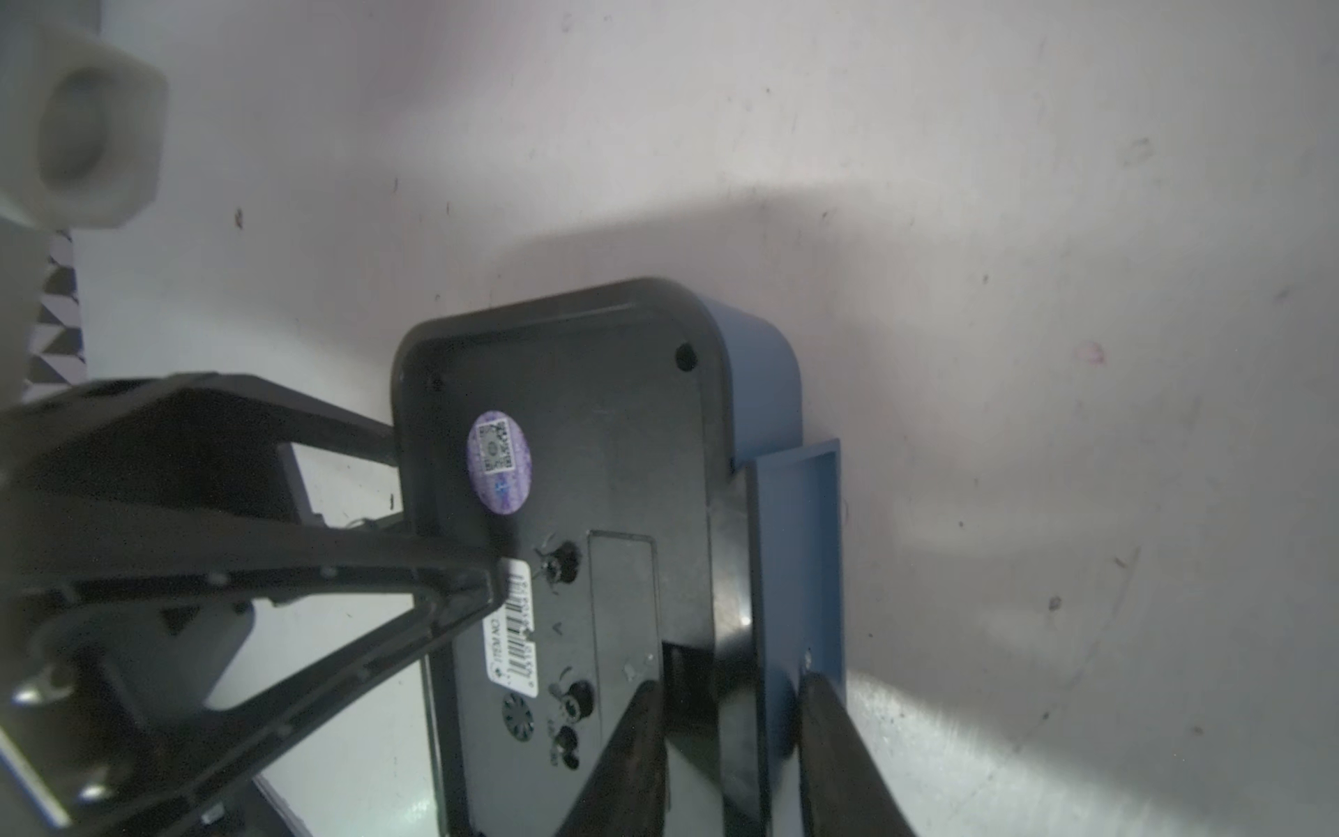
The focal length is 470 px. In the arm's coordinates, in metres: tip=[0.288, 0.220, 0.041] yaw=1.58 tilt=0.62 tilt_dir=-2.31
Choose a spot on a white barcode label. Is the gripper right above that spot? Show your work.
White barcode label: at (517, 638)
Going straight down, the gripper lands at: (685, 697)
Gap right in the image: about -0.046 m
Gap up in the image: about 0.001 m
Image right, in the arm's axes = (cos(yaw), sin(yaw)) = (cos(1.58), sin(1.58)) = (-0.009, 1.000)
Image up, in the arm's axes = (-sin(yaw), cos(yaw)) = (-1.000, -0.009)
Move = gap right * image right + gap up * image up = -0.046 * (-0.009, 1.000) + 0.001 * (-1.000, -0.009) = (-0.001, -0.046) m
Goal = tip + move = (0.288, 0.220) + (-0.001, -0.046) = (0.287, 0.174) m
Length of the move = sqrt((-0.001)^2 + (-0.046)^2) = 0.046 m
Lined up (within 0.02 m)? 0.046 >= 0.02, so no
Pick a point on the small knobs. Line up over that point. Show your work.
Small knobs: at (577, 698)
Going straight down, the gripper lands at: (685, 697)
Gap right in the image: about -0.025 m
Gap up in the image: about -0.006 m
Image right, in the arm's axes = (cos(yaw), sin(yaw)) = (cos(1.58), sin(1.58)) = (-0.009, 1.000)
Image up, in the arm's axes = (-sin(yaw), cos(yaw)) = (-1.000, -0.009)
Move = gap right * image right + gap up * image up = -0.025 * (-0.009, 1.000) + (-0.006) * (-1.000, -0.009) = (0.006, -0.025) m
Goal = tip + move = (0.288, 0.220) + (0.006, -0.025) = (0.294, 0.195) m
Length of the move = sqrt(0.006^2 + (-0.025)^2) = 0.026 m
Already lined up (within 0.02 m)? 0.026 >= 0.02, so no
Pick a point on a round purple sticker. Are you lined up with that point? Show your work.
Round purple sticker: at (501, 464)
Going straight down, the gripper lands at: (685, 697)
Gap right in the image: about -0.050 m
Gap up in the image: about 0.041 m
Image right, in the arm's axes = (cos(yaw), sin(yaw)) = (cos(1.58), sin(1.58)) = (-0.009, 1.000)
Image up, in the arm's axes = (-sin(yaw), cos(yaw)) = (-1.000, -0.009)
Move = gap right * image right + gap up * image up = -0.050 * (-0.009, 1.000) + 0.041 * (-1.000, -0.009) = (-0.041, -0.050) m
Goal = tip + move = (0.288, 0.220) + (-0.041, -0.050) = (0.247, 0.170) m
Length of the move = sqrt((-0.041)^2 + (-0.050)^2) = 0.065 m
Lined up (within 0.02 m)? 0.065 >= 0.02, so no
